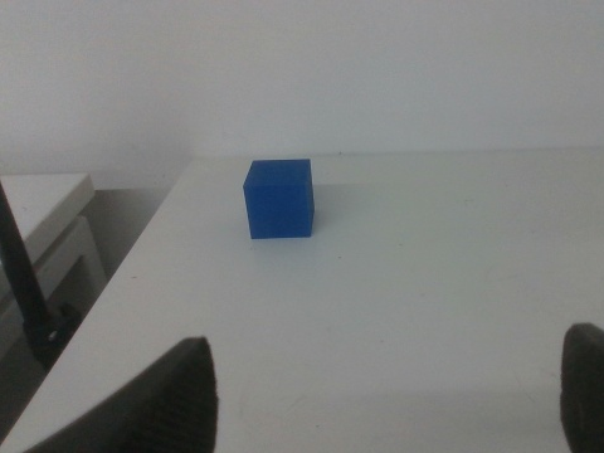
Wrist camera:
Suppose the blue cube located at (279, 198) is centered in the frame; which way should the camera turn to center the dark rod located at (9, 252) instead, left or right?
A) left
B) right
A) left
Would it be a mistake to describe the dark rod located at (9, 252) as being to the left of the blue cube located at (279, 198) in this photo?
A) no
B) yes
A) no
